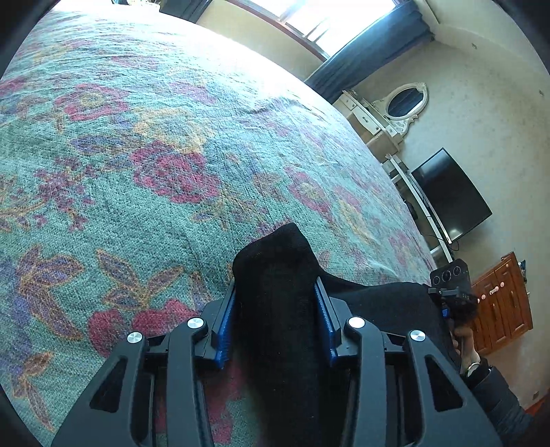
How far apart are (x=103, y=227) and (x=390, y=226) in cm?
48.7

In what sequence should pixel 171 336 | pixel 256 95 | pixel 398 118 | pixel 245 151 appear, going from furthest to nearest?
pixel 398 118 > pixel 256 95 > pixel 245 151 > pixel 171 336

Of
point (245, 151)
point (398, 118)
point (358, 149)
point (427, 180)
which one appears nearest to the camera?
point (245, 151)

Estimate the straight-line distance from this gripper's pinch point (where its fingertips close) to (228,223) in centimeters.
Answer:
4.9

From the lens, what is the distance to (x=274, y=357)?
0.265 ft

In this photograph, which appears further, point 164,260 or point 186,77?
point 186,77

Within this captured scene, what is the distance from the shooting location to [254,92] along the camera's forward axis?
328 millimetres

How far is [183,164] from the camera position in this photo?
132 millimetres

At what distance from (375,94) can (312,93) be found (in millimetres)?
2285

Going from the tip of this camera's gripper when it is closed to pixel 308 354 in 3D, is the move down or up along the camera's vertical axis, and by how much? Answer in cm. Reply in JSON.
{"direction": "down", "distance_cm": 1.9}

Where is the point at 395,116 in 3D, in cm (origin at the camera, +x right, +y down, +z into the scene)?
(163.1, -153.9, 217.8)

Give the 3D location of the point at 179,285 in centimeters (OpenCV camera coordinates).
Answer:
(-4.5, 2.6, 9.0)

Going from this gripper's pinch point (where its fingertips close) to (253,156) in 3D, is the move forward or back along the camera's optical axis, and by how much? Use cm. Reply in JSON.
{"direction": "forward", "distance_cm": 6.3}

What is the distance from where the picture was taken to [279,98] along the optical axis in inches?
16.24

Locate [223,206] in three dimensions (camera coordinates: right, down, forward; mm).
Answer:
(-35, -16, 136)

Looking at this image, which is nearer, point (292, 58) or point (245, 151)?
point (245, 151)

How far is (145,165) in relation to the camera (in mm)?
110

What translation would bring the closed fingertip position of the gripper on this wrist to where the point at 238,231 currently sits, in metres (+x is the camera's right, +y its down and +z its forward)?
(-0.023, -0.034, 0.003)

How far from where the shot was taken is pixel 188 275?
0.315 feet

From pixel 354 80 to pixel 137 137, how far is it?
3295 mm

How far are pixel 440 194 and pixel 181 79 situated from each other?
2129 millimetres

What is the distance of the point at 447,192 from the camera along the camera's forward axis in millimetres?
1440

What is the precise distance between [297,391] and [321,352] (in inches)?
0.82

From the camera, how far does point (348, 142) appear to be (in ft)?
2.194

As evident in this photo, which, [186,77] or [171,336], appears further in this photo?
[186,77]

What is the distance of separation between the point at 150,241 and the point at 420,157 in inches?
103.83

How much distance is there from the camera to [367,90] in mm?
2418
